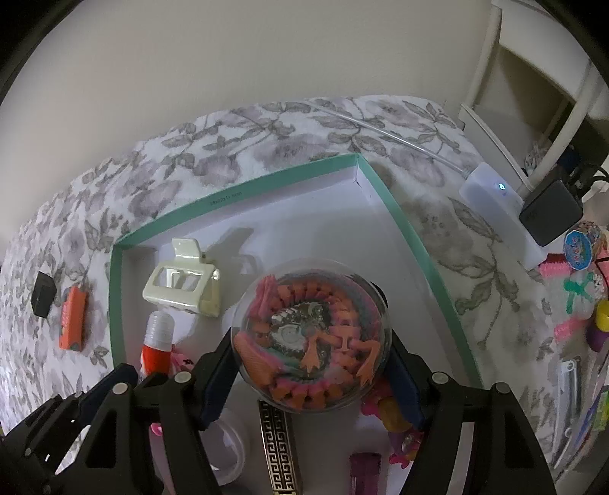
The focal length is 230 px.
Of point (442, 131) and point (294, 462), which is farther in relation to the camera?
point (442, 131)

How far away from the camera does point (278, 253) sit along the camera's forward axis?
7.02 inches

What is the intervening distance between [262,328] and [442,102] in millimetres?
461

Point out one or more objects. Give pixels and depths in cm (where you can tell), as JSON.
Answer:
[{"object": "black adapter", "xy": [550, 213]}, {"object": "gold patterned bar", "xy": [280, 449], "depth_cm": 10.6}, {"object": "clear ball", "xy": [310, 339]}, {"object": "tray", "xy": [236, 196], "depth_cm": 18.0}, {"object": "white power strip", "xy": [495, 202], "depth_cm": 16.7}]

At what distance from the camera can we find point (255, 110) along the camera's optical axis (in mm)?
268

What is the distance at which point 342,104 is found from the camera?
0.268 m

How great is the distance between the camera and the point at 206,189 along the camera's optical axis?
0.696 feet

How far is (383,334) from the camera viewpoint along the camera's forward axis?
95 millimetres

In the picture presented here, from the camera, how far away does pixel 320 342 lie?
0.096m

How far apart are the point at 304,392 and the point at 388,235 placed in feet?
0.455

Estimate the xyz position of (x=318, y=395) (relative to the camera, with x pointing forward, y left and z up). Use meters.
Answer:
(0.083, -0.004, -0.050)

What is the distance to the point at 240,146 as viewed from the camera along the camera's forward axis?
0.236 m

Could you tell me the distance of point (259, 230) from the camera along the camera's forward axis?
187 millimetres

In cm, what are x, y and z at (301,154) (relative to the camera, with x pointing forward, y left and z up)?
(22.3, 0.7, 11.8)

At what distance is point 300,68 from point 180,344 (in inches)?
14.39

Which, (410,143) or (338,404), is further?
(410,143)

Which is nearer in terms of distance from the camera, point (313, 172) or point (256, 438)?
point (256, 438)

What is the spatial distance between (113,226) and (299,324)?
0.262 m
